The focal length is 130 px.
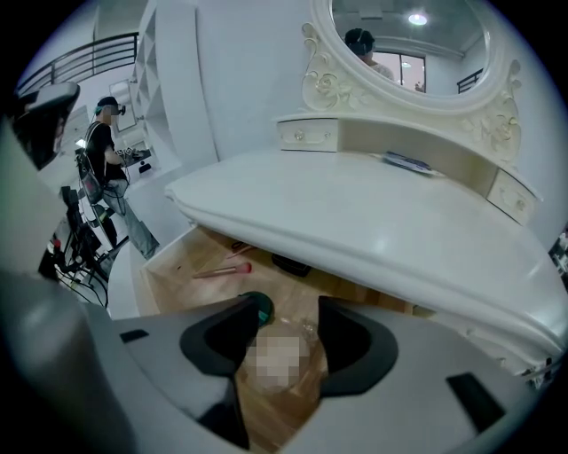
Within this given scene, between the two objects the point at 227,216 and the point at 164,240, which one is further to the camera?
the point at 164,240

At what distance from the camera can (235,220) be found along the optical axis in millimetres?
113

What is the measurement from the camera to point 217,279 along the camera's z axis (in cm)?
21.2

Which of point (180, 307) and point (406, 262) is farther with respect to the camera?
point (180, 307)

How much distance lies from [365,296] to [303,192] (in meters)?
0.173

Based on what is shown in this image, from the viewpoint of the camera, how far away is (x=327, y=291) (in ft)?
0.609

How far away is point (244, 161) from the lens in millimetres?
296

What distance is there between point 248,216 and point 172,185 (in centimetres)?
27.3

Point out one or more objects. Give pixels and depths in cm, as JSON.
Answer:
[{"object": "green round case", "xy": [263, 305], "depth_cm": 17.3}, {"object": "pink brush", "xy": [223, 270], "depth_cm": 21.8}, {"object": "dark compact", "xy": [292, 265], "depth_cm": 20.8}, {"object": "drawer floor", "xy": [178, 276], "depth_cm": 19.5}]

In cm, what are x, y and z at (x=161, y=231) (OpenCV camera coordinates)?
(-73.5, 0.7, 62.4)

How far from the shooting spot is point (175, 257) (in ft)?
0.607

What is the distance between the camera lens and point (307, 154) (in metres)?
0.286

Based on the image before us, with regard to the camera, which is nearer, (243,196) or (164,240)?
(243,196)

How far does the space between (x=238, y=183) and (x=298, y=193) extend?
9.3 centimetres

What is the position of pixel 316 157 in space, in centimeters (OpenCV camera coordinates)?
(6.4, -15.4, 25.8)

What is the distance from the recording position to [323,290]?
0.613ft

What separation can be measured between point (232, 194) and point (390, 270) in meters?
0.162

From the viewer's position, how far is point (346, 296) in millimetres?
175
